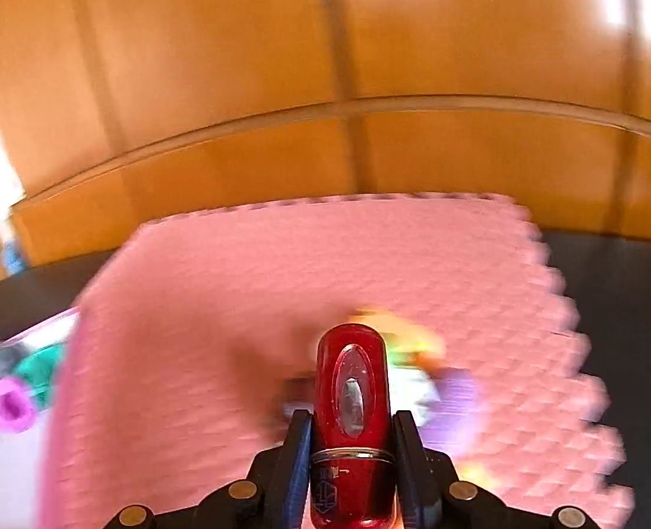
In three-dimensional space, how far apart are the spot at (509,110) and the spot at (409,108)?
(a) 22.7cm (b) 13.0cm
Answer: (b) 13.0cm
Of the two, the red capsule-shaped case at (353,431) and the spot at (218,414), which one is farther back?
(a) the spot at (218,414) (b) the red capsule-shaped case at (353,431)
Answer: (a) the spot at (218,414)
How far does the camera sit from the pink foam mat at (253,288)?
(a) 36.9cm (b) 23.3cm (c) 58.5cm (d) 92.6cm
Answer: (a) 36.9cm
For the spot at (108,124) and the spot at (509,110), whose distance to the camera is larger?
(a) the spot at (108,124) (b) the spot at (509,110)
Answer: (a) the spot at (108,124)
